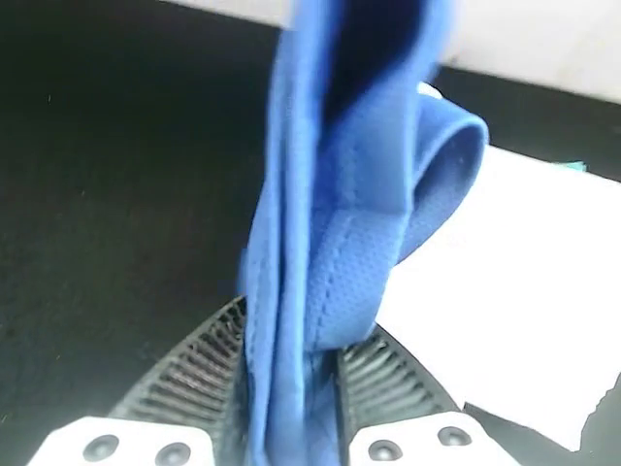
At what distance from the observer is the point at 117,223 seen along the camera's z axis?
303 mm

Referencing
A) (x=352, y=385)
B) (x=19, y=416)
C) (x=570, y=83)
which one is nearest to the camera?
(x=352, y=385)

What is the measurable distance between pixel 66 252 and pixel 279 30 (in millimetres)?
232

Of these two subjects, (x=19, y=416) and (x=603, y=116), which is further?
(x=603, y=116)

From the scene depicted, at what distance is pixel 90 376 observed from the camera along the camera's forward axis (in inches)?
10.88

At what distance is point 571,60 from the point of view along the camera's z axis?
34.7cm

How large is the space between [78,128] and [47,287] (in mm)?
113

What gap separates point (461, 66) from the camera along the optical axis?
14.48 inches

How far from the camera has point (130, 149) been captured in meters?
0.317

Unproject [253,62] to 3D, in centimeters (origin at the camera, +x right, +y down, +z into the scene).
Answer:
(-4.1, -12.7, 34.8)

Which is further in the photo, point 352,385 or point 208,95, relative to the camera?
point 208,95

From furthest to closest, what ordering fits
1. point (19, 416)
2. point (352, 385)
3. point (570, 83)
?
point (570, 83), point (19, 416), point (352, 385)

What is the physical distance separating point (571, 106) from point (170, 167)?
0.329 m

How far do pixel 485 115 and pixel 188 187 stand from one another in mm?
240

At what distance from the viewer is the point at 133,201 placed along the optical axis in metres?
0.309

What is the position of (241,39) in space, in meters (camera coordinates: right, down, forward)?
(-0.051, -0.147, 0.352)

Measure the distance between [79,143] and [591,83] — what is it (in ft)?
1.331

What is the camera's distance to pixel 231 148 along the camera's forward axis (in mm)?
328

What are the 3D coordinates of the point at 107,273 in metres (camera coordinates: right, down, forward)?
(-0.132, 0.032, 0.294)

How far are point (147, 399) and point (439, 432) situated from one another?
0.182 ft

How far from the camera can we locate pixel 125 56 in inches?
13.19

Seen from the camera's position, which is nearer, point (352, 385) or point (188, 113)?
point (352, 385)

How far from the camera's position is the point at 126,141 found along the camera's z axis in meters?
0.318
